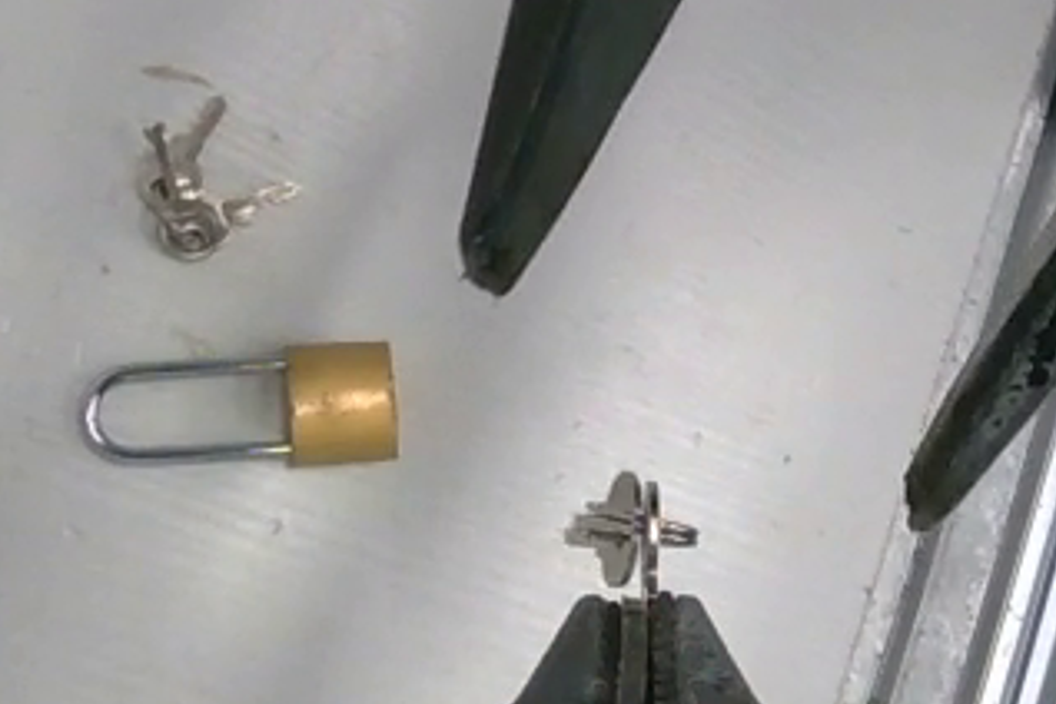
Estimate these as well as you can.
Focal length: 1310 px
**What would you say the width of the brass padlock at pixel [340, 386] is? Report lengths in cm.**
2.5

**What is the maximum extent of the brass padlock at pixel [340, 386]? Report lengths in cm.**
7.2

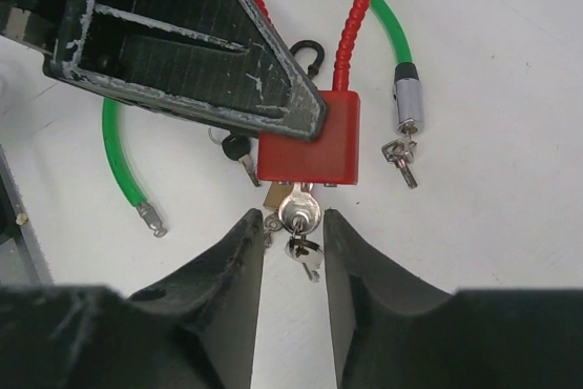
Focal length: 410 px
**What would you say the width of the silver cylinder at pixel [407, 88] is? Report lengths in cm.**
2.0

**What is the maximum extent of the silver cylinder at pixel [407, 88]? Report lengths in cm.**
4.3

